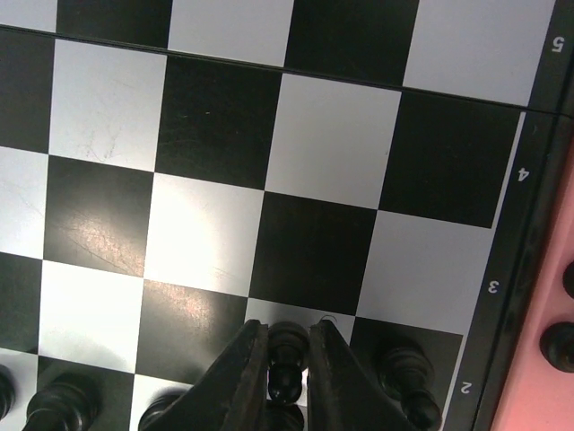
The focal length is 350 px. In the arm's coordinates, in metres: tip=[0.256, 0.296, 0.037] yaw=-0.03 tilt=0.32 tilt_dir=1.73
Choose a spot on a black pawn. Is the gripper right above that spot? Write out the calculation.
Black pawn: pixel (288, 336)
Where the gripper would land: (291, 339)
Error right in the picture ≈ -0.001 m
Error up in the picture ≈ 0.000 m
Picture right, in the arm's axes = (cos(yaw), sin(yaw)) = (cos(-0.03), sin(-0.03)) = (1.000, -0.030)
Picture up, in the arm's axes = (-sin(yaw), cos(yaw)) = (0.030, 1.000)
Move = error right × picture right + error up × picture up = -0.001 × (1.000, -0.030) + 0.000 × (0.030, 1.000) = (-0.001, 0.000) m
New position = tip + move = (0.256, 0.296) + (-0.001, 0.000) = (0.255, 0.296) m
Distance to move = √((-0.001)² + 0.000²) = 0.001 m
Lined up (within 0.02 m)? 0.001 < 0.02, so yes
